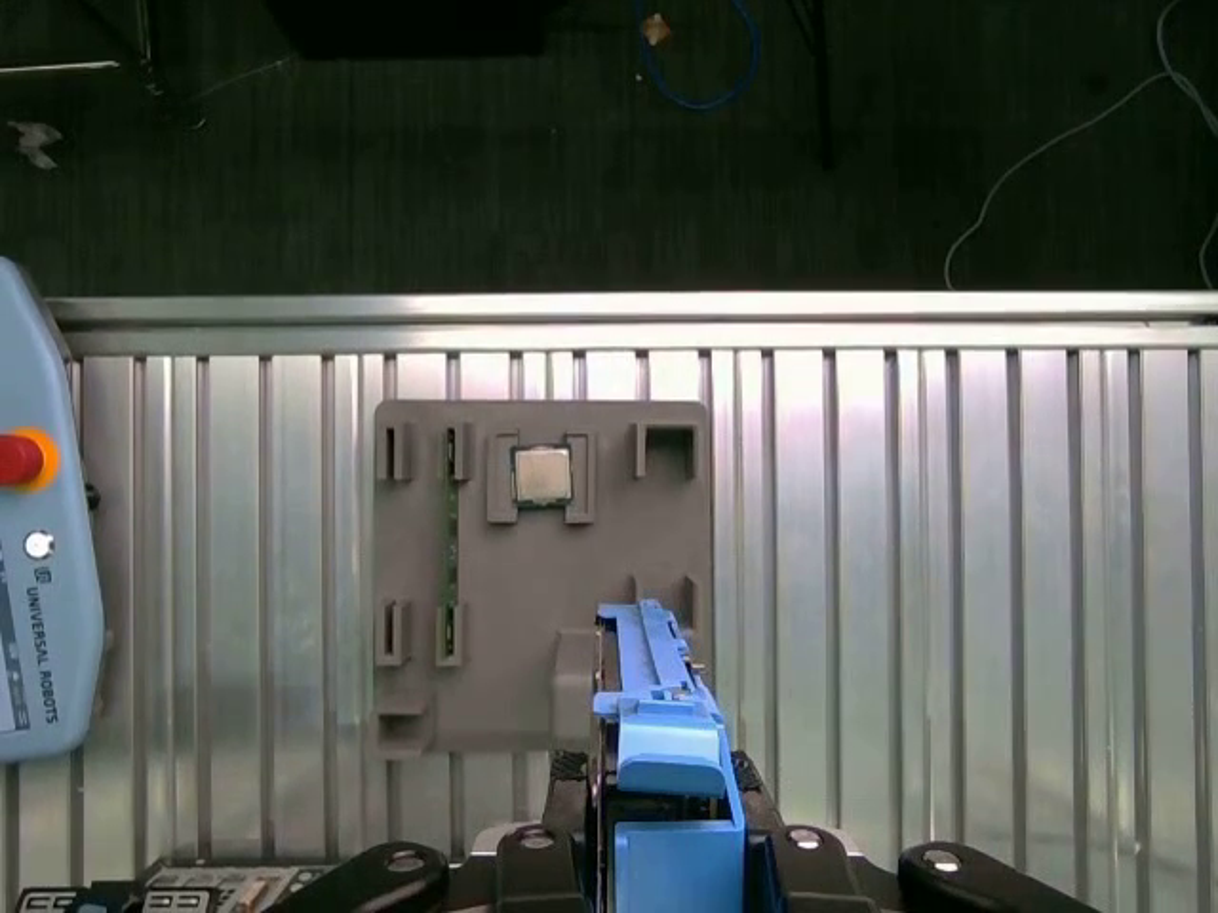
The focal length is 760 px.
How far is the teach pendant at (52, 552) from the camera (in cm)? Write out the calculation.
Actual span ≈ 25.5 cm
Opposite edges: (52, 320), (52, 756)
Span in pixels = 756 - 320 = 436 px
Depth = focal length * actual span / span in pixels = 760 * 25.5 / 436 = 44.4 cm
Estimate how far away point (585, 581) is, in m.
0.47
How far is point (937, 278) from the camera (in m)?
1.31
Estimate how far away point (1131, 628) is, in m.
0.48
